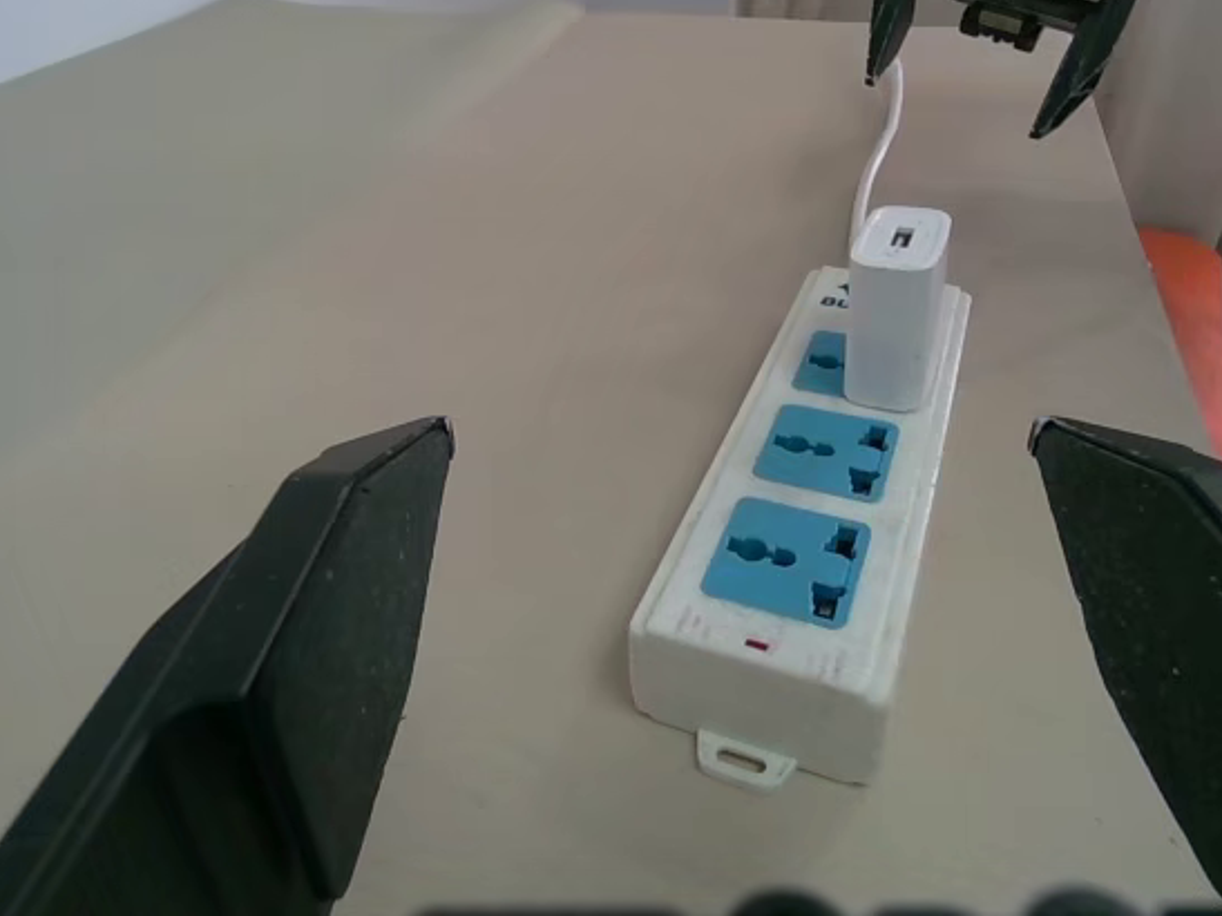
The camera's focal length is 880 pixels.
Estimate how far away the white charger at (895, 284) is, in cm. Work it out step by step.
Actual size ≈ 5.9 cm
Endpoints: (881, 408), (905, 208)
Apparent size = √((905 - 881)² + (408 - 208)²) = 201 px
Distance from the camera = focal length · actual size / apparent size = 880 · 5.9 / 201 = 25.8 cm
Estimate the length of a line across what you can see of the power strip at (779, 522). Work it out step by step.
Actual size ≈ 5.7 cm
Endpoints: (692, 504), (919, 551)
Apparent size = √((919 - 692)² + (551 - 504)²) = 232 px
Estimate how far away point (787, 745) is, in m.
0.195
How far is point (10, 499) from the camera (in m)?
0.277
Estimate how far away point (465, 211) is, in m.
0.439
